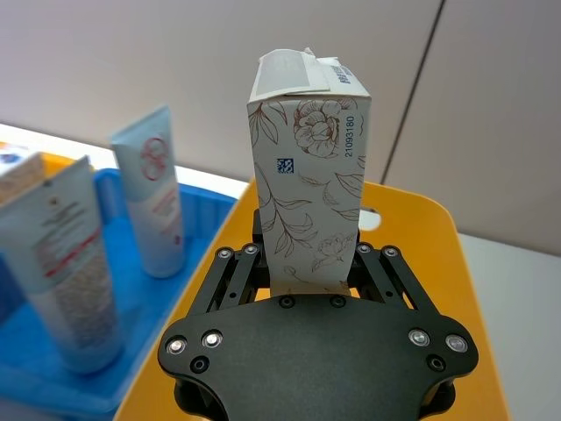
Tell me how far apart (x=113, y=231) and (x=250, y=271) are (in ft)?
1.15

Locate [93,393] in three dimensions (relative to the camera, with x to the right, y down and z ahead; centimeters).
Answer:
(-16.4, 16.1, 29.6)

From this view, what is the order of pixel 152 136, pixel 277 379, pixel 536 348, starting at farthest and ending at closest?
pixel 536 348 > pixel 152 136 > pixel 277 379

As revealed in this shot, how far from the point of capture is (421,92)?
0.41 metres

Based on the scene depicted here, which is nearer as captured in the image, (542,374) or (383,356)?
(383,356)

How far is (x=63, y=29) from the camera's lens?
1.555 ft

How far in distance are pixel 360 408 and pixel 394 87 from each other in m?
0.39

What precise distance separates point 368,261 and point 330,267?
0.73 inches

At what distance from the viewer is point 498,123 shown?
40.4 cm

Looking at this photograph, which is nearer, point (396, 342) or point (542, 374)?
point (396, 342)

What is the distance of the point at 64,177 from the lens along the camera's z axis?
0.695 feet

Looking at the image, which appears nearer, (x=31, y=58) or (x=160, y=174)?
(x=160, y=174)

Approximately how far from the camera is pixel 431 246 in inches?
12.98

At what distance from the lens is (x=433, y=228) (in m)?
0.33

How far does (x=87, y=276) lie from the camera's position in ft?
0.82

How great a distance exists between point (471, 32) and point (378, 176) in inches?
7.73

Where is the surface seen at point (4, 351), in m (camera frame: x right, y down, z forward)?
(-0.248, 0.127, 0.305)

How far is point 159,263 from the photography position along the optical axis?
0.37 meters

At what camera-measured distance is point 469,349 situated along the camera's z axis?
0.355ft

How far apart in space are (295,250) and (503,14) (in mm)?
371

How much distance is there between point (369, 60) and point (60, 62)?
0.45 metres

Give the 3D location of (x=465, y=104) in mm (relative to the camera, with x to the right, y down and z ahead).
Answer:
(215, -123, 402)

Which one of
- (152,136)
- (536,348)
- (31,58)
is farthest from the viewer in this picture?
(31,58)
